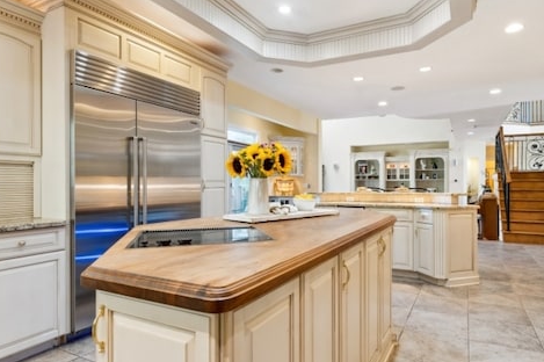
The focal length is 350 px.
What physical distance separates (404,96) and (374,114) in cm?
132

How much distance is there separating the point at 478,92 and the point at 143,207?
467 cm

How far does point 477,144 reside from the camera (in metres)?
10.5

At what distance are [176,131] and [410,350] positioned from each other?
8.79 ft

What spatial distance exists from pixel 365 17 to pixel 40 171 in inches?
117

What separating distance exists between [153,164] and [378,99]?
3.69 m

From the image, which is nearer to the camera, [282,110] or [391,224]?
[391,224]

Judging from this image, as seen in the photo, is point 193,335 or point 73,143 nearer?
point 193,335

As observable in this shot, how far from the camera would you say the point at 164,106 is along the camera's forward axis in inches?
129

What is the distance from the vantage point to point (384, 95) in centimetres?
520

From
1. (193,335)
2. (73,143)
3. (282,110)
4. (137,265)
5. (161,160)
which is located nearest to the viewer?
(193,335)

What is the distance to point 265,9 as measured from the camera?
3078mm

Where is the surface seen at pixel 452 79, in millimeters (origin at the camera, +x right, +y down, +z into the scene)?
(2310, -1290, 4309)

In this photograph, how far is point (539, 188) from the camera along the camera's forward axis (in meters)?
6.86

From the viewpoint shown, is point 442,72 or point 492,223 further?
point 492,223

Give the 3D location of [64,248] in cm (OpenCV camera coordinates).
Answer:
(-145, 48, 261)

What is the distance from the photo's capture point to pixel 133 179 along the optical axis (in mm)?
3008

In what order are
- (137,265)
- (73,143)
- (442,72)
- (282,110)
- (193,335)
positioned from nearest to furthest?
(193,335)
(137,265)
(73,143)
(442,72)
(282,110)

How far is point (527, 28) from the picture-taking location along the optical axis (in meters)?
2.87

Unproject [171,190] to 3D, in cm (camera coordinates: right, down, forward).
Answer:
(-91, 9, 333)

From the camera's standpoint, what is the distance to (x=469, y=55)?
137 inches

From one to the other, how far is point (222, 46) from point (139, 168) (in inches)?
59.2

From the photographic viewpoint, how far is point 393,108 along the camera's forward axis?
6029 mm
